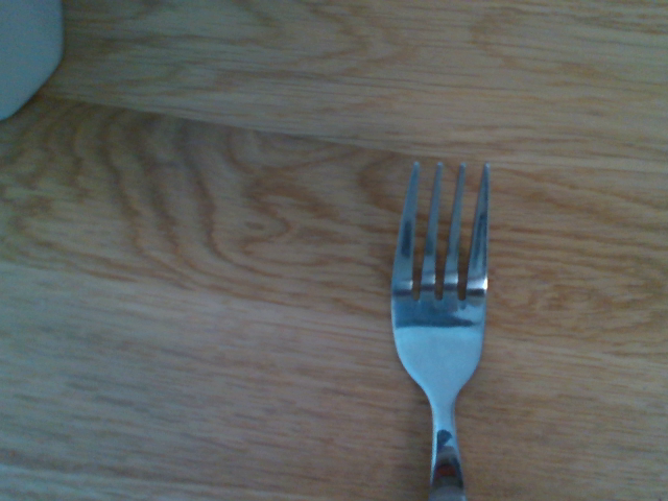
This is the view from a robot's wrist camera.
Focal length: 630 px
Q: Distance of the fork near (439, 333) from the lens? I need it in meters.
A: I'd say 0.178m.
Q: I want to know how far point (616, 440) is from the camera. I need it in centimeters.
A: I'd say 17.9cm.
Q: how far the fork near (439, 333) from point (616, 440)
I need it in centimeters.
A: Looks like 5.7cm.
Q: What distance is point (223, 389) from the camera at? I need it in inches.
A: It's 7.1in away.
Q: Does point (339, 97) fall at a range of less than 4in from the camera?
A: no
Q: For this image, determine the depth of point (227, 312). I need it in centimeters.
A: About 18.4cm.
